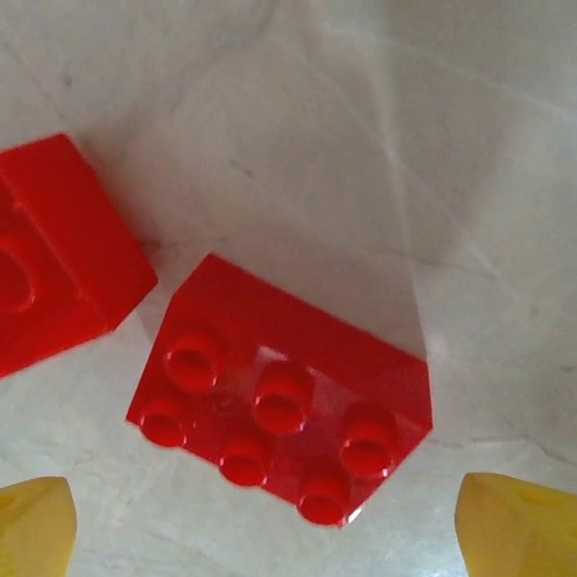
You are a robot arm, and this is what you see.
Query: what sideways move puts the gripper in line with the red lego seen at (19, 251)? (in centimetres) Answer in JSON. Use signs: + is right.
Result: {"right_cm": -3.9}
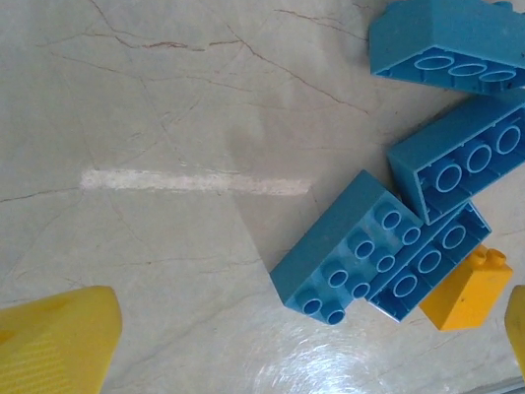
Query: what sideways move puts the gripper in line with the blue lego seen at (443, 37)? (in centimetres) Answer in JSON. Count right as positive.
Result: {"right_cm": 3.9}
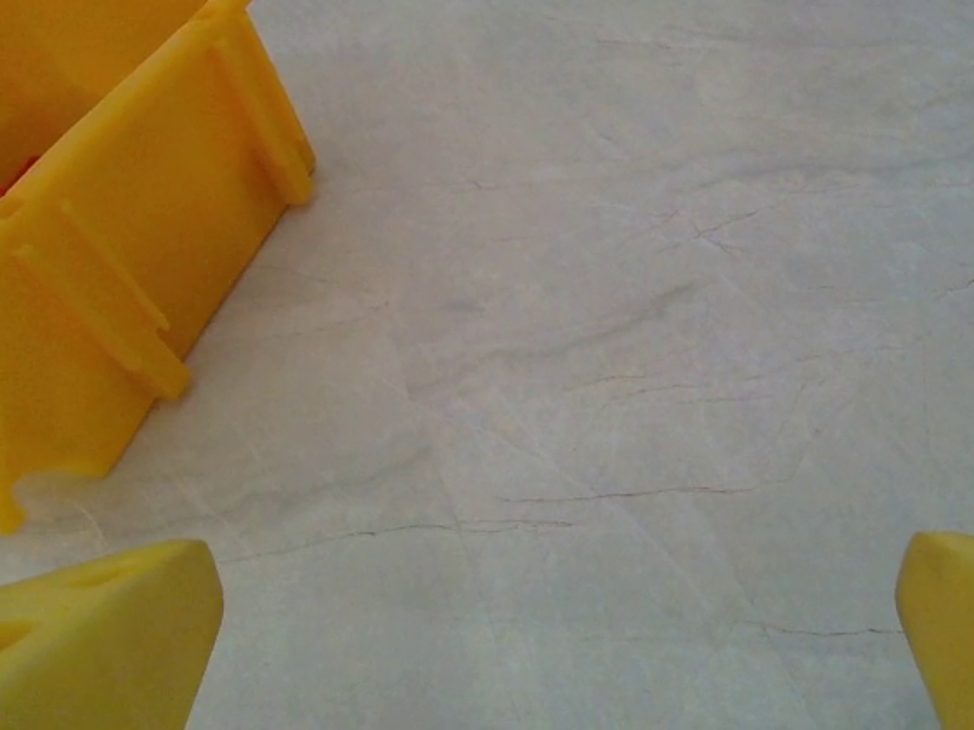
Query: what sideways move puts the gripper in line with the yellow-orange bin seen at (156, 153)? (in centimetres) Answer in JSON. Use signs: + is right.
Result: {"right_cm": -11.4}
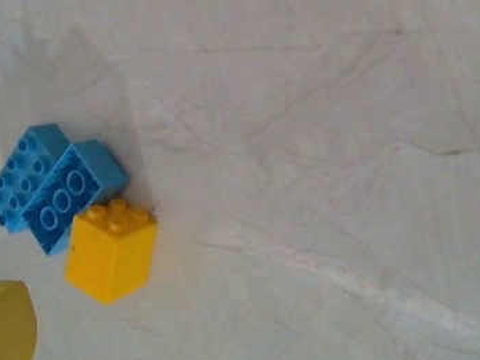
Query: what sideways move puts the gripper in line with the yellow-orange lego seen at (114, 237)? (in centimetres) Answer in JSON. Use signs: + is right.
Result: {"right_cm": -7.3}
